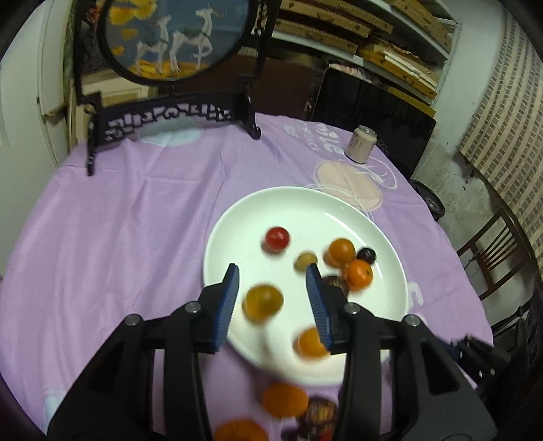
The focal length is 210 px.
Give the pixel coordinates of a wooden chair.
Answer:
(492, 258)

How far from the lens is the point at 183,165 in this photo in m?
0.34

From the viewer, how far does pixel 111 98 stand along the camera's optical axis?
0.75m

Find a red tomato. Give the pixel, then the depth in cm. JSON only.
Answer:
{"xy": [277, 238], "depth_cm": 23.5}

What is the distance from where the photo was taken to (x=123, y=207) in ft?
0.79

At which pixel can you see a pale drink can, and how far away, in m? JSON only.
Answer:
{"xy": [361, 144], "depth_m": 0.469}

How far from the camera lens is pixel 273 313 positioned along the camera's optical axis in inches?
7.10

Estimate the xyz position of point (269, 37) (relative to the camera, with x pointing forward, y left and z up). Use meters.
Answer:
(0.332, 0.003, 0.390)

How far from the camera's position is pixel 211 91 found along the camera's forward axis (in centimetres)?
38.4

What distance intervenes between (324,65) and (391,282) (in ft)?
4.08

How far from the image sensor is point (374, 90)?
0.94 metres

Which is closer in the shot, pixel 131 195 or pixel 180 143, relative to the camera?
pixel 131 195

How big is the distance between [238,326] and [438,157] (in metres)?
1.75

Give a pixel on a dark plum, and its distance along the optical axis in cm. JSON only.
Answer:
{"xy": [367, 254], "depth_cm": 25.2}

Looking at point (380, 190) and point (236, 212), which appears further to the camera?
point (380, 190)

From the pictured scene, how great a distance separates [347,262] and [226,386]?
195 mm

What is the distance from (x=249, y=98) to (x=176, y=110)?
0.17m

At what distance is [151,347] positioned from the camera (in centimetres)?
6.1

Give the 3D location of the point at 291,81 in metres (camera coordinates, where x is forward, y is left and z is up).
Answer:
(0.961, -0.107, 0.728)

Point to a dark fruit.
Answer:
[321, 412]

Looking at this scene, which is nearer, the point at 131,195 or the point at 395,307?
the point at 395,307

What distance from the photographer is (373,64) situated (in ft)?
3.02

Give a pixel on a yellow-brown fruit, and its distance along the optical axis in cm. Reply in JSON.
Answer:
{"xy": [263, 302], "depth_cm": 17.6}
